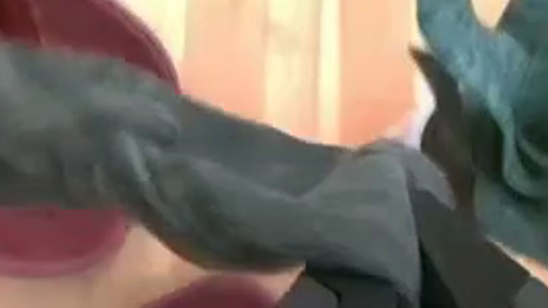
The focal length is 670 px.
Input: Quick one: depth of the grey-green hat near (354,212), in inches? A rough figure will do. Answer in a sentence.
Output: Relative to the camera, the grey-green hat near (354,212) sits at a depth of 4 in.
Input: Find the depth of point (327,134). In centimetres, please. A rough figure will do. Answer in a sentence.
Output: The distance from the camera to point (327,134) is 40 cm.
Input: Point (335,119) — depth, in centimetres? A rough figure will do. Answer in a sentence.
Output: In camera coordinates, point (335,119) has a depth of 40 cm.
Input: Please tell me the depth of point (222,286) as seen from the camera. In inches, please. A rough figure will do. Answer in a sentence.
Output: The range from the camera to point (222,286) is 13 in.
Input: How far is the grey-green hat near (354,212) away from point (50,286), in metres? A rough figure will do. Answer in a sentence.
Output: The Euclidean distance from the grey-green hat near (354,212) to point (50,286) measures 0.31 m.
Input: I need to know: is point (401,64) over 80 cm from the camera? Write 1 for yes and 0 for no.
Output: 0
